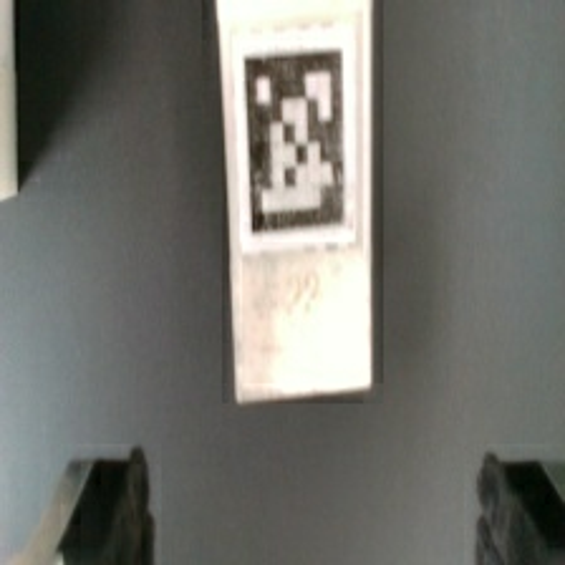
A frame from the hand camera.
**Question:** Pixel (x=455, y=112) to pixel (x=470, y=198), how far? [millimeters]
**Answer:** approximately 15 millimeters

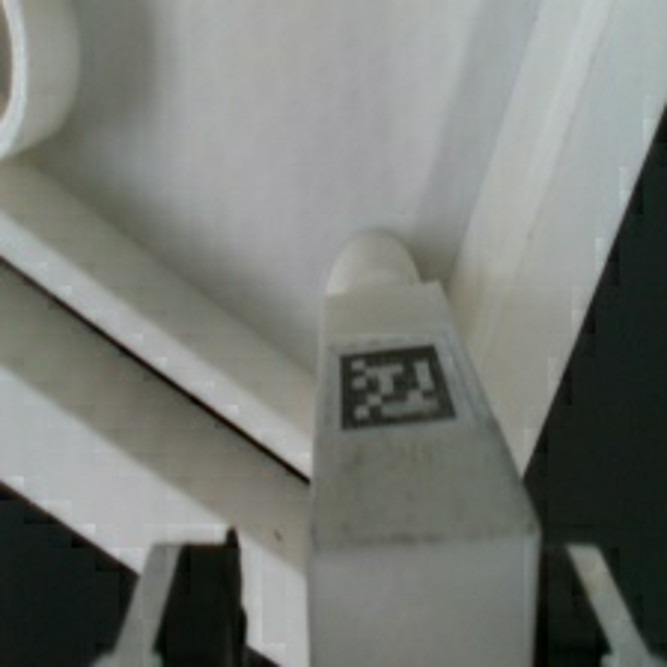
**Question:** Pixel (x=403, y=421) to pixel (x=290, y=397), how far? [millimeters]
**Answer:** approximately 64 millimeters

